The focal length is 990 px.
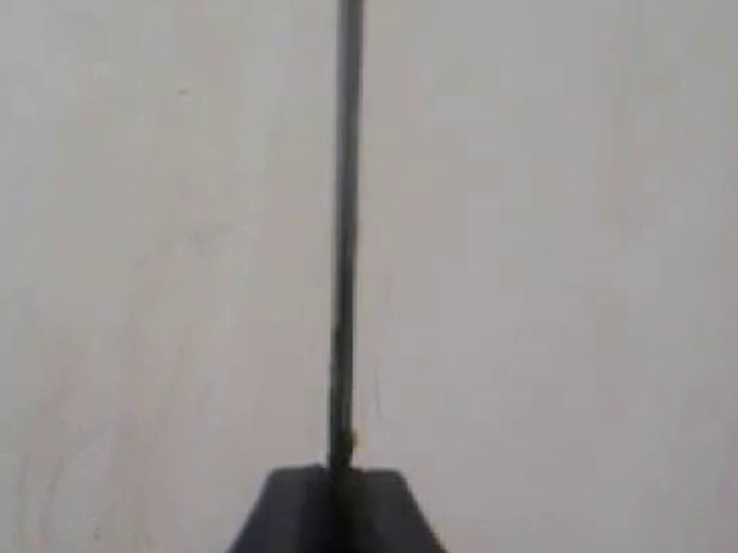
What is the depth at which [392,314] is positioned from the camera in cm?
25.5

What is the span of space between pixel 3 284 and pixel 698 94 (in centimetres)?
19.3

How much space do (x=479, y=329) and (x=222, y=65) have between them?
0.094m

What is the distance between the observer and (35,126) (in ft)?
0.757

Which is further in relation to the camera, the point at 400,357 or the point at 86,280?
the point at 400,357

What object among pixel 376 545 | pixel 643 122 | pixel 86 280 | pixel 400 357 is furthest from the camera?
pixel 643 122

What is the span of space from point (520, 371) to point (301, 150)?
8.2 cm

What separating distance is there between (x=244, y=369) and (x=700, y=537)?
13.5cm

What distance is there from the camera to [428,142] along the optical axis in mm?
260

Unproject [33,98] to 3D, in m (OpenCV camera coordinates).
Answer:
(-0.078, -0.042, 0.231)

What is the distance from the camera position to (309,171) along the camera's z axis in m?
0.250

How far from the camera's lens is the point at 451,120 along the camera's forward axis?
26.2 cm

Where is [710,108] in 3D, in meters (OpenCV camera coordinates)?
(0.096, -0.047, 0.286)

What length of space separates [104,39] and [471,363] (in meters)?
0.122

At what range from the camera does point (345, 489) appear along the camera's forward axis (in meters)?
0.109

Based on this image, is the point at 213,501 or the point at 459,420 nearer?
the point at 213,501

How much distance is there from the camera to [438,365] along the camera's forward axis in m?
0.258

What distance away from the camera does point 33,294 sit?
9.01 inches

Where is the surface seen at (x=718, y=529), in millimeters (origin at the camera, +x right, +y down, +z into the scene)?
(96, 70, 280)

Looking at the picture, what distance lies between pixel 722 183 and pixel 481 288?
0.260 feet

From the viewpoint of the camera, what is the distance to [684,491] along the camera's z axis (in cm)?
27.7

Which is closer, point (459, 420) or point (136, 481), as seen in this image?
point (136, 481)

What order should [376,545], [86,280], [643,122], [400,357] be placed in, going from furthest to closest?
[643,122]
[400,357]
[86,280]
[376,545]
